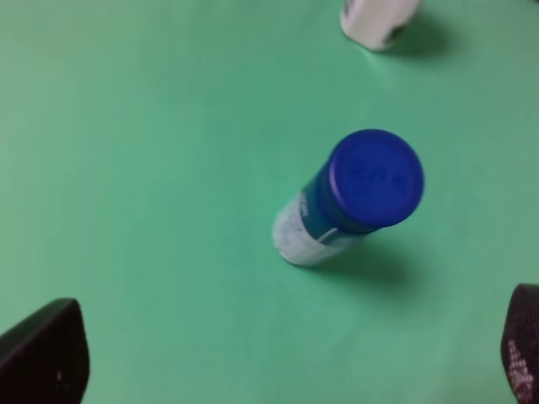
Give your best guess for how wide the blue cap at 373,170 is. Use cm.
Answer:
About 4.8 cm.
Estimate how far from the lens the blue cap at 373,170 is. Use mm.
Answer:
Around 247 mm.
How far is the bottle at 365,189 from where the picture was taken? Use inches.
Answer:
Roughly 9.6 in from the viewpoint.
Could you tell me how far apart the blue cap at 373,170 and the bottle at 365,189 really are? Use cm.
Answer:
The distance is about 1.1 cm.
